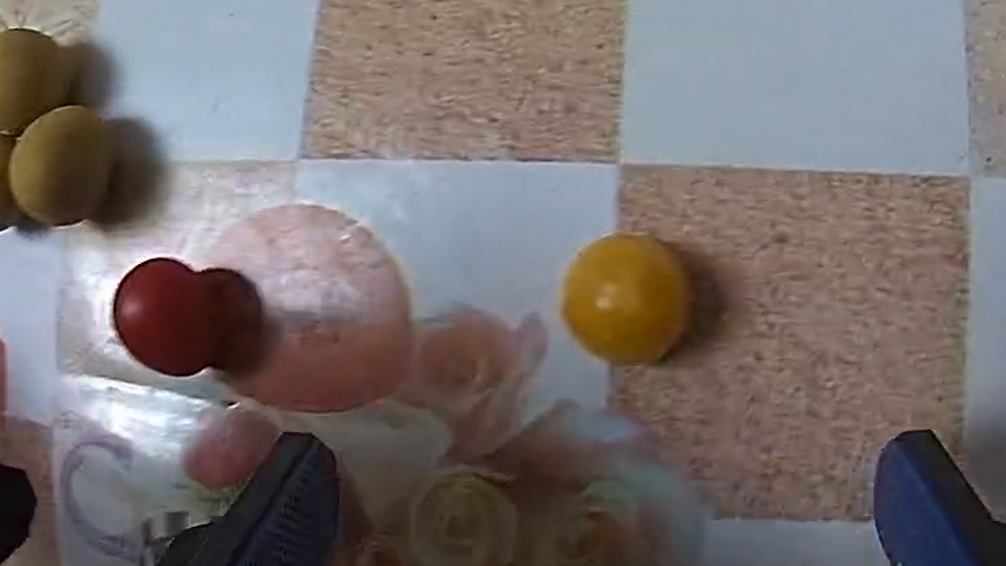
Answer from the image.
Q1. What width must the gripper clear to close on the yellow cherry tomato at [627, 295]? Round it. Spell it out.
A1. two centimetres

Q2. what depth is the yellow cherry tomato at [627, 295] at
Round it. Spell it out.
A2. fourteen centimetres

